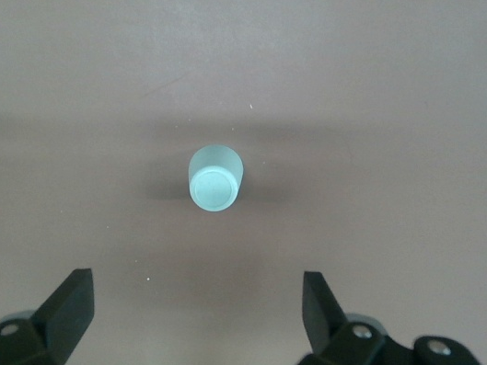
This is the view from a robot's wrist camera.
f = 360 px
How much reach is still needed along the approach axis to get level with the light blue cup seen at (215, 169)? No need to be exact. 25cm or so.
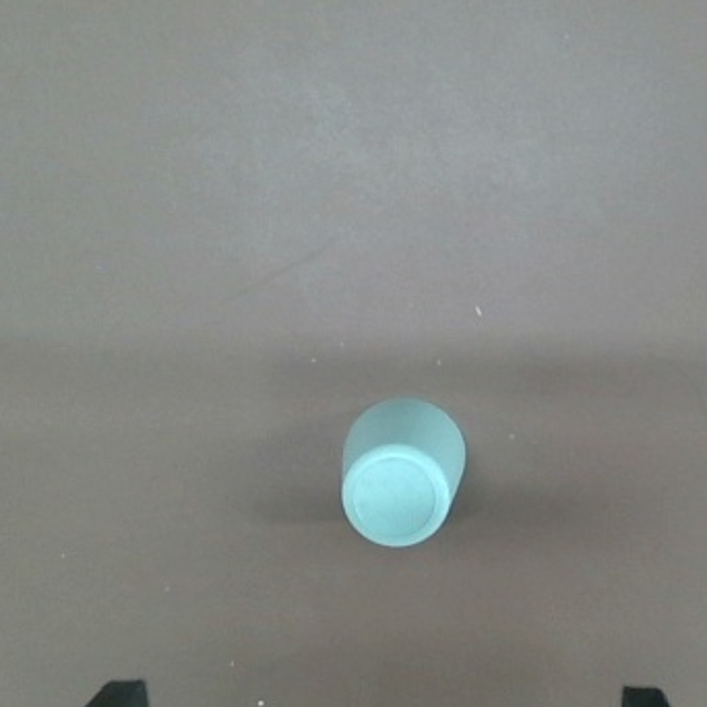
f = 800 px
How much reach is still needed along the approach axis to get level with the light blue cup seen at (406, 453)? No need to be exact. 26cm or so.
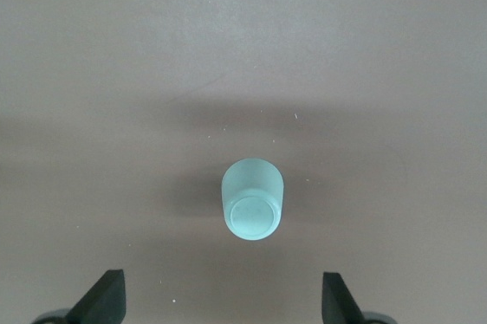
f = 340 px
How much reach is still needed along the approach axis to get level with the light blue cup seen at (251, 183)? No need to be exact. 18cm or so.
